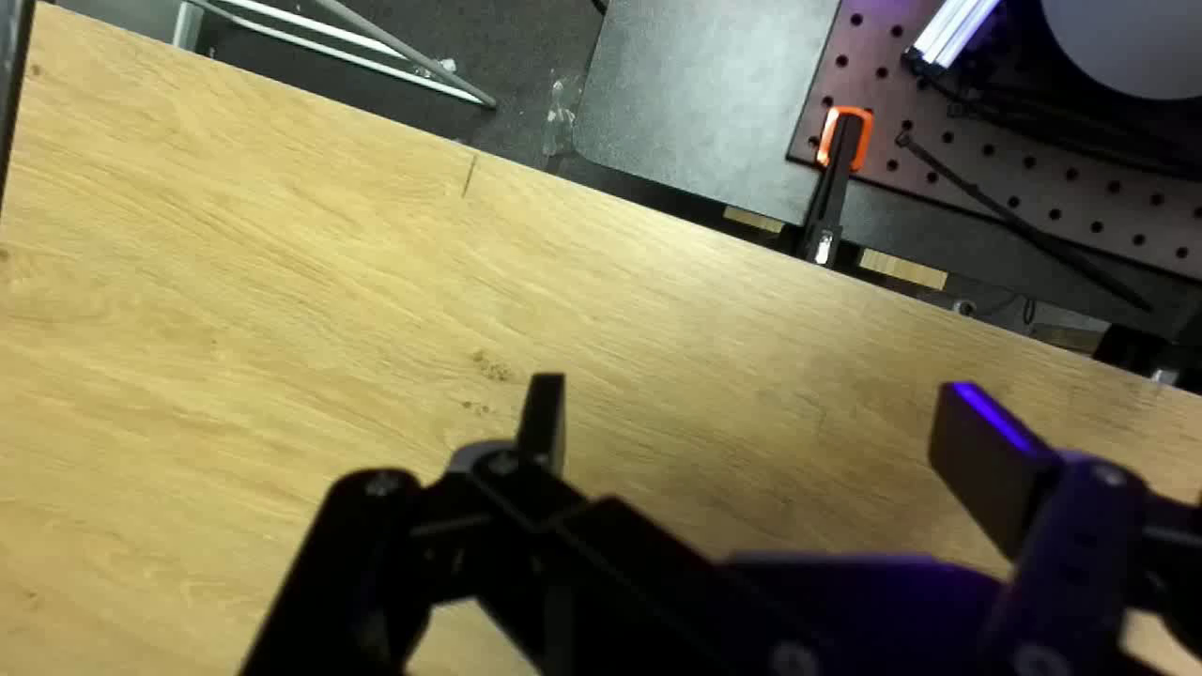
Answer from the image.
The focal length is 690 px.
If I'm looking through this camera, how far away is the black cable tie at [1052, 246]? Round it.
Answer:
0.41 m
